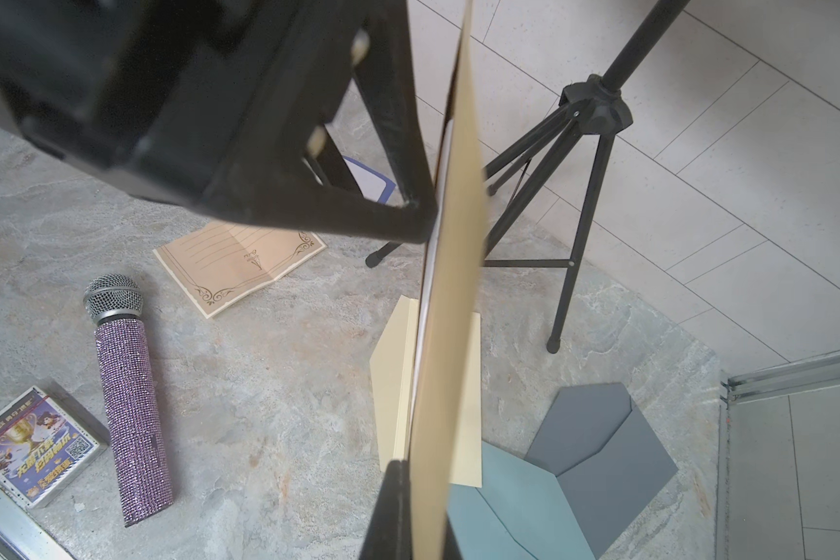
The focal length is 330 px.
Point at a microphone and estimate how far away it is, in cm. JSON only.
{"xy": [114, 299], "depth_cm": 35.0}
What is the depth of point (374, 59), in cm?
8.5
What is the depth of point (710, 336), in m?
0.608
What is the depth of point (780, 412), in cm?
47.8
